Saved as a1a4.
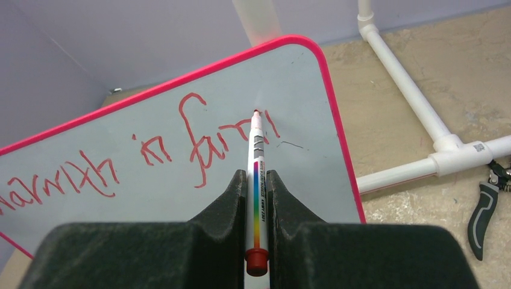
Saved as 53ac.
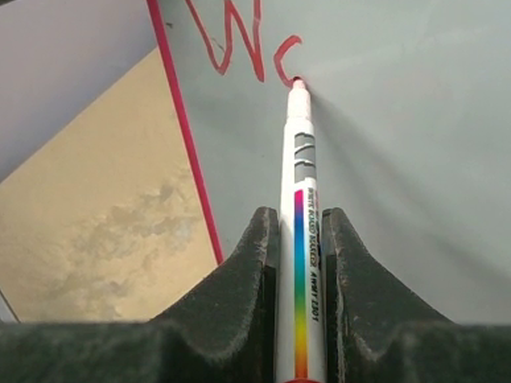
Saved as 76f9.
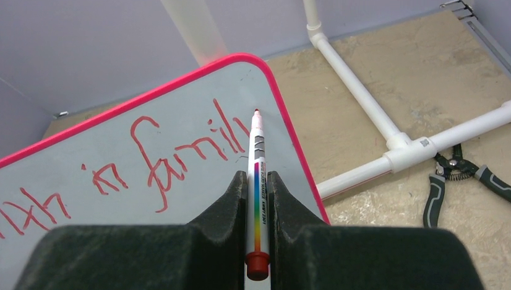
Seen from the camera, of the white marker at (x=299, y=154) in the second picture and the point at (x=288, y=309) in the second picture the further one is the white marker at (x=299, y=154) in the second picture.
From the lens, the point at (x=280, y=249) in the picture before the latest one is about 12.5 cm away.
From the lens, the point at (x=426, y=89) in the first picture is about 46.1 cm away.
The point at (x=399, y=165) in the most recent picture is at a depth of 38.3 cm.
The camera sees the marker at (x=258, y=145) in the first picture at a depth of 16.9 cm.
